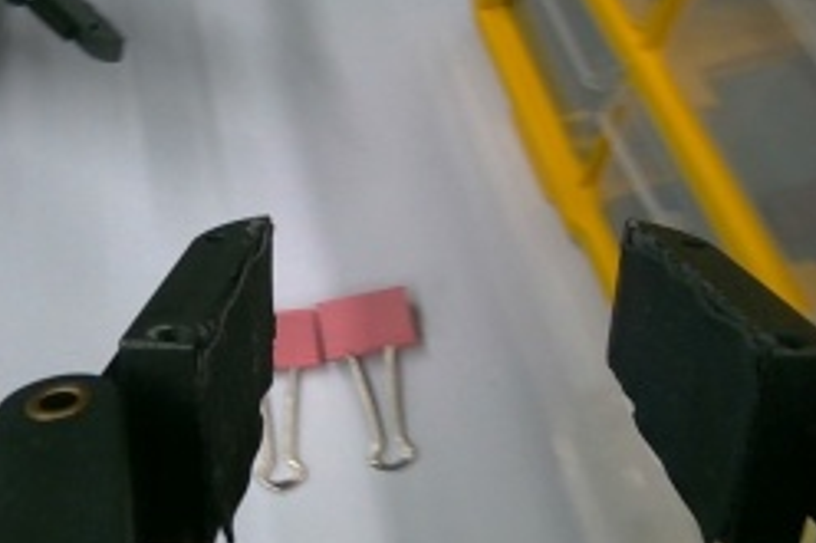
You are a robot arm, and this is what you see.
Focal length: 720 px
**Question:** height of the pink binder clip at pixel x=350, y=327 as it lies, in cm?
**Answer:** 1.8cm

